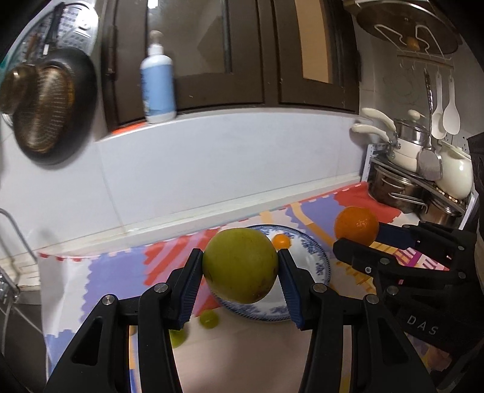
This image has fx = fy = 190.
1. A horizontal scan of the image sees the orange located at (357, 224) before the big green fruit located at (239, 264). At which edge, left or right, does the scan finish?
Left
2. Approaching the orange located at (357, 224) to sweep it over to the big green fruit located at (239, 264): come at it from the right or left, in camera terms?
Right
